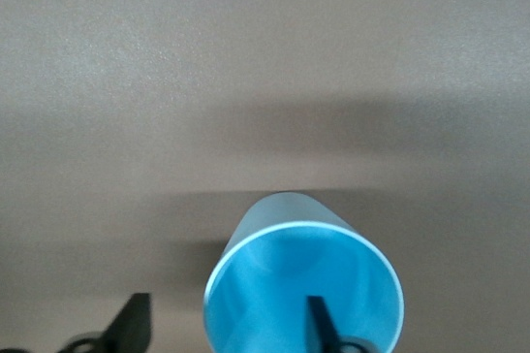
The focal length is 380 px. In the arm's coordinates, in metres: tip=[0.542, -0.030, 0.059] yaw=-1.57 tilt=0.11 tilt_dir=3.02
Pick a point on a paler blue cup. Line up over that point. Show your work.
Paler blue cup: pixel (292, 250)
Spot straight below the gripper: (227, 324)
Gap right in the image ≈ 0.035 m
Gap up in the image ≈ 0.009 m
Image right, in the arm's axes = (cos(yaw), sin(yaw)) = (cos(-1.57), sin(-1.57)) = (0.001, -1.000)
Image up, in the arm's axes = (-sin(yaw), cos(yaw)) = (1.000, 0.001)
Move = gap right × image right + gap up × image up = 0.035 × (0.001, -1.000) + 0.009 × (1.000, 0.001) = (0.009, -0.035) m
Target = tip + move = (0.542, -0.030) + (0.009, -0.035) = (0.551, -0.065) m
Length of the move = √(0.009² + (-0.035)²) = 0.036 m
Lined up before moving (within 0.02 m)? 0.036 ≥ 0.02, so no
